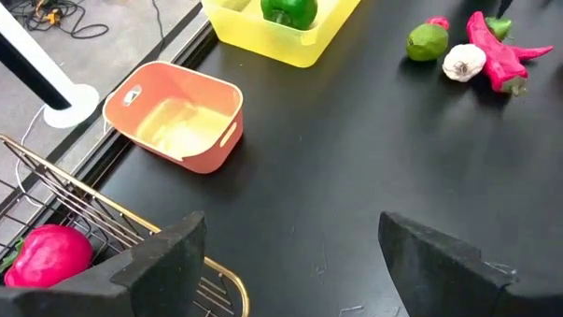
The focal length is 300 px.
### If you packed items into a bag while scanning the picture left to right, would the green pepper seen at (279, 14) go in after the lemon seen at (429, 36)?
no

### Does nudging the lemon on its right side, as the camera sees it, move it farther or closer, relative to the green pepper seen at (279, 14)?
closer

